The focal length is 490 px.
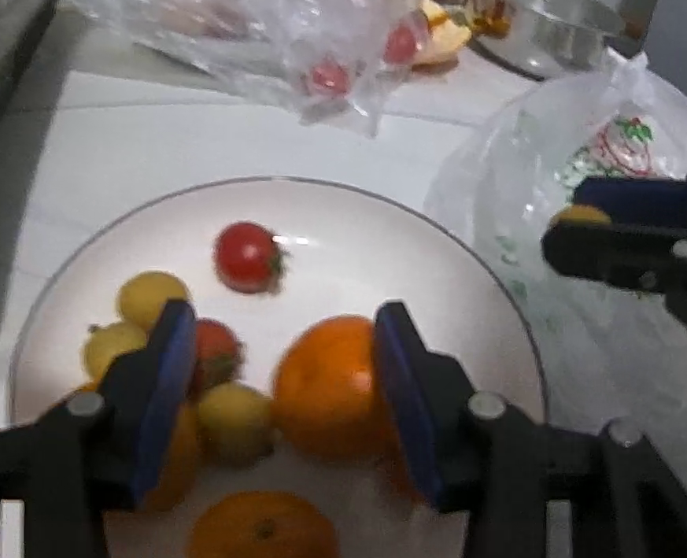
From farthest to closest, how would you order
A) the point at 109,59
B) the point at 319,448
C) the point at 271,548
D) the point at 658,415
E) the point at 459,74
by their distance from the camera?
the point at 459,74 > the point at 109,59 > the point at 658,415 > the point at 319,448 > the point at 271,548

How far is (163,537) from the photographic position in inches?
5.01

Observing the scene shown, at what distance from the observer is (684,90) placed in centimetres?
52.0

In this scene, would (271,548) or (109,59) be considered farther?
(109,59)

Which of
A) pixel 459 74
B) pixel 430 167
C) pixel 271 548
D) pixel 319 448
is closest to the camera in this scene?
pixel 271 548

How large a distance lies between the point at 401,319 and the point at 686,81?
2.217 feet

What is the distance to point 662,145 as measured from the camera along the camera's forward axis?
0.281 m

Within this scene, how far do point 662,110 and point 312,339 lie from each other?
305 millimetres

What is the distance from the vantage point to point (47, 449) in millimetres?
64

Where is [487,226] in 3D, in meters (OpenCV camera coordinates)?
(0.074, -0.025, 0.239)

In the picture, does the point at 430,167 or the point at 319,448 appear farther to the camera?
the point at 430,167

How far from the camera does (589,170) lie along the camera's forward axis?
289mm

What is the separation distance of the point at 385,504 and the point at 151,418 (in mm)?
96

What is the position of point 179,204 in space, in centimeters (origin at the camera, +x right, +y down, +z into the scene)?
(-6.7, -3.0, 18.7)

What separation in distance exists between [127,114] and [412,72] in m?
0.219

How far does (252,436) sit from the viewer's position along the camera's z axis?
137 millimetres

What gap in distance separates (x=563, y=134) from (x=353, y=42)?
14.7 cm

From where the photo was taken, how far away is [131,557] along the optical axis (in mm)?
115

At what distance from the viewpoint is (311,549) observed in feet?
0.353

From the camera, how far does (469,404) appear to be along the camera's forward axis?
0.084 metres

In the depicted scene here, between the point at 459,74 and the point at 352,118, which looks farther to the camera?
the point at 459,74

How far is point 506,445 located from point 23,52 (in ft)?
1.129

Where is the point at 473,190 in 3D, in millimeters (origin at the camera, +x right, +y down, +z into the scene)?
(67, -43, 237)
